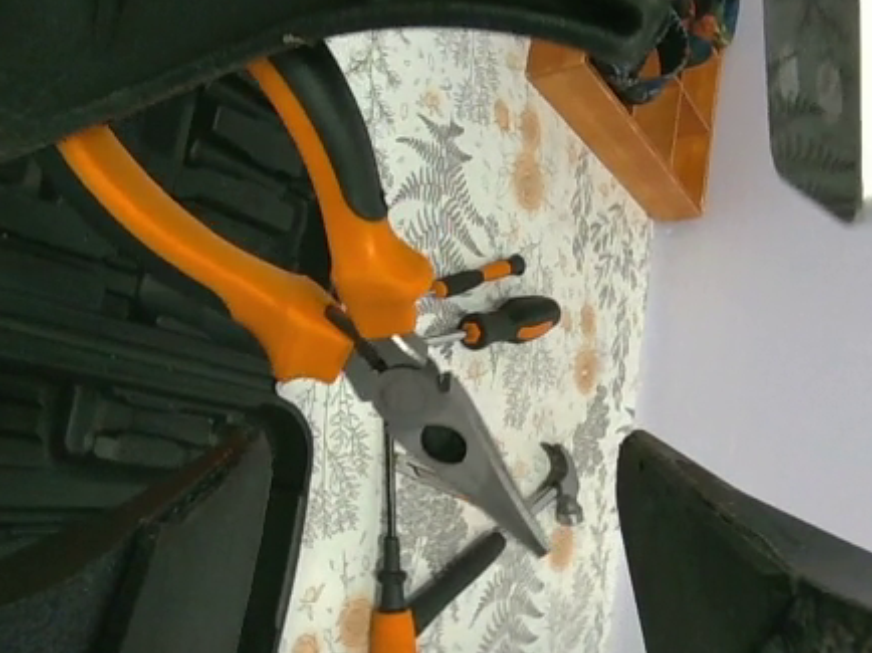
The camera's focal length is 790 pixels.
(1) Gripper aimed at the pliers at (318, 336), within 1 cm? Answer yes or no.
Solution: No.
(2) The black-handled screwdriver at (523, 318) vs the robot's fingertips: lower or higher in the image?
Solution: Higher.
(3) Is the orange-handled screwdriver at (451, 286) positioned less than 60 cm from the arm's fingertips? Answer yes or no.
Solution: Yes.
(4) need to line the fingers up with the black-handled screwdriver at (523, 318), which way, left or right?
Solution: Right.
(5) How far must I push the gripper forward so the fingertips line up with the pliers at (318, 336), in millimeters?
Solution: 23 mm.
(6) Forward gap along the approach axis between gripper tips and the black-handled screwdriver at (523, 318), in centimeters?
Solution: 27.8 cm.
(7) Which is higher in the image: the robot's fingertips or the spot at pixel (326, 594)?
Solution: The robot's fingertips.
